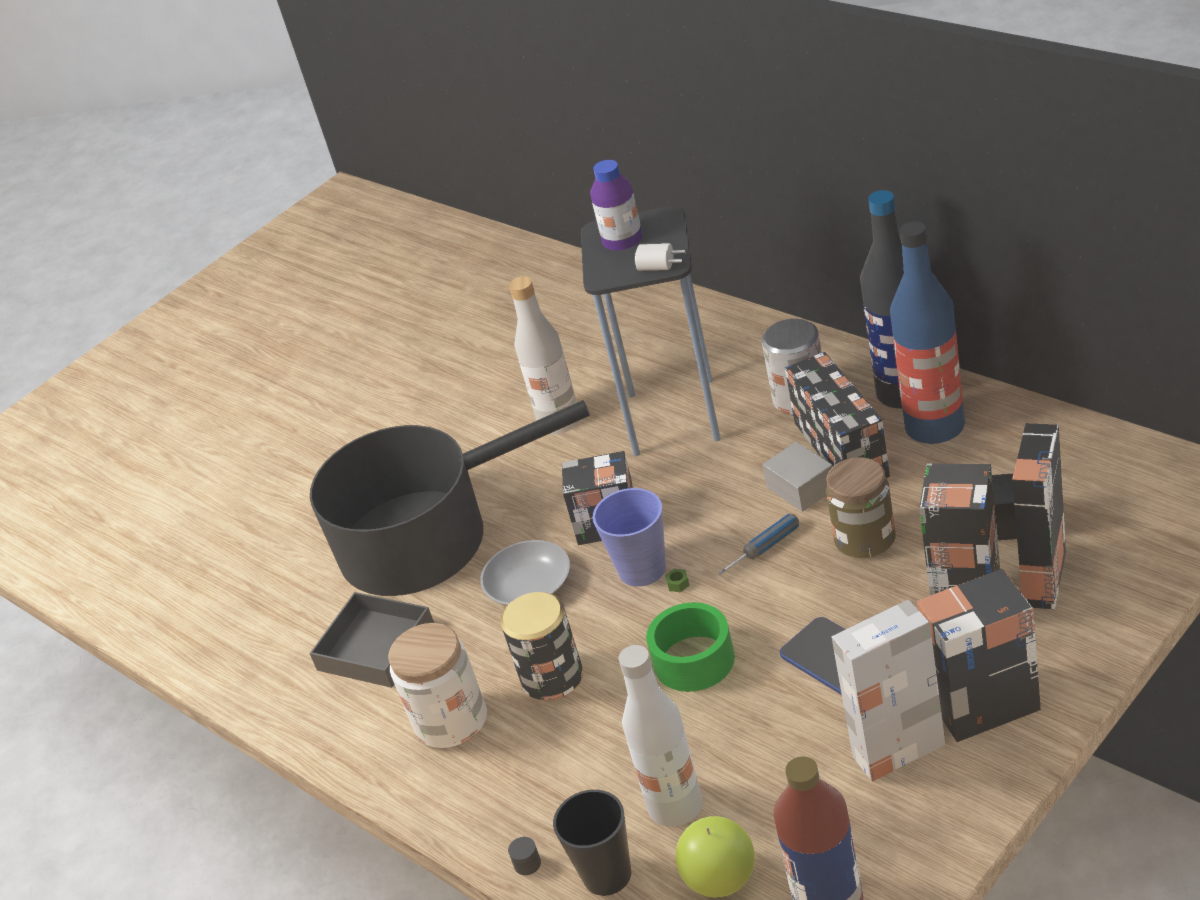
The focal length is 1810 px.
Question: What's the distance from my viewpoint to the pot near (401,491)?
A: 2.40 metres
B: 1.22 metres
C: 4.74 metres
D: 0.62 metres
Answer: A: 2.40 metres

Question: What's the distance between the box near (983,654) and the pot near (401,491)?
A: 0.16 metres
B: 0.28 metres
C: 0.88 metres
D: 0.49 metres
Answer: C: 0.88 metres

Question: Distance of the tray near (366,637) from the lens?
A: 5.92 metres
B: 3.62 metres
C: 2.21 metres
D: 1.35 metres
Answer: C: 2.21 metres

